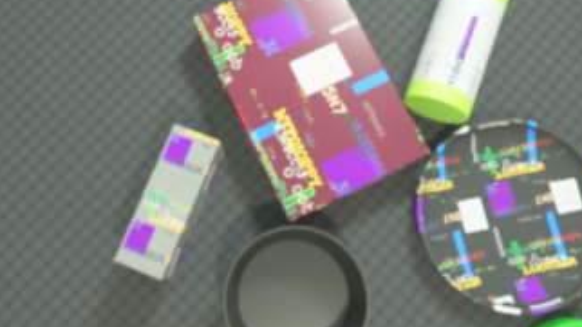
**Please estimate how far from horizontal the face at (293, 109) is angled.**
0°

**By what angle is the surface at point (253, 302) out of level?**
0°

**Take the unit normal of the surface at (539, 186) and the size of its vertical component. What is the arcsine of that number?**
90°

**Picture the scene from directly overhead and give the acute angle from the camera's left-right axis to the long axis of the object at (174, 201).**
69°

